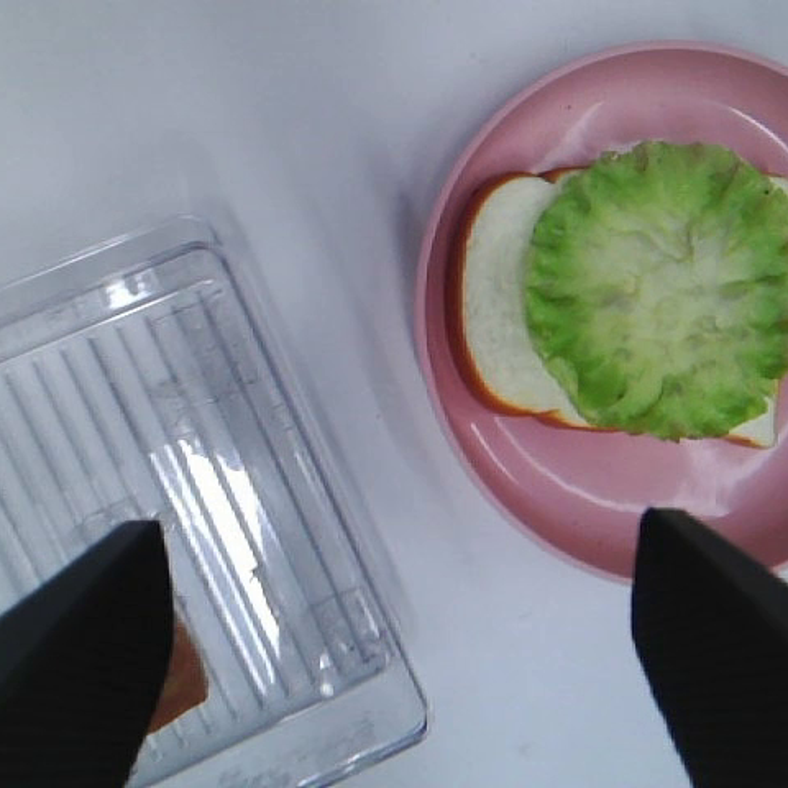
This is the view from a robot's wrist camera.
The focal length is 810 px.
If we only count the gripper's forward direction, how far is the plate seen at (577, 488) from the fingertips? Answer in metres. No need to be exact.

About 0.19 m along the axis.

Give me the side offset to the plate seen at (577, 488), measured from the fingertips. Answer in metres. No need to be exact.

Something like 0.08 m to the right.

